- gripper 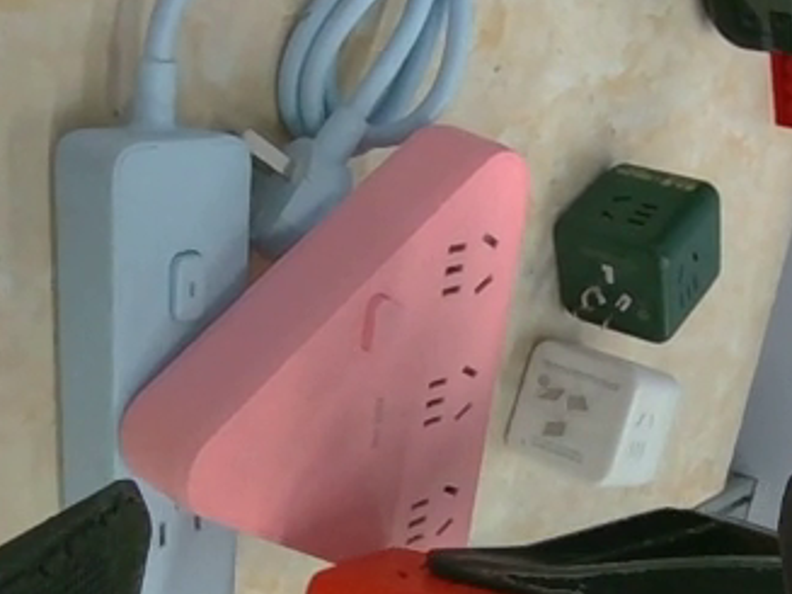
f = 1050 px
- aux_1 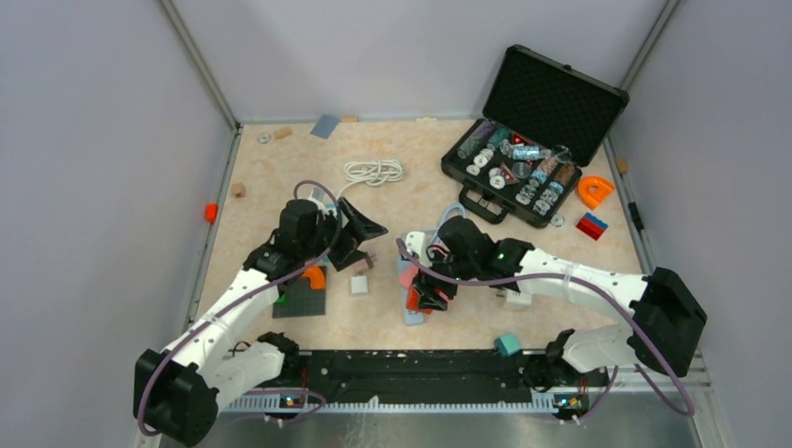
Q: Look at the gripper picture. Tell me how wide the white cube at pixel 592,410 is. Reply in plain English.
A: I'd estimate 73 millimeters.
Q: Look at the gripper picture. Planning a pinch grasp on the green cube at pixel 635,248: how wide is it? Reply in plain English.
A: 82 millimeters
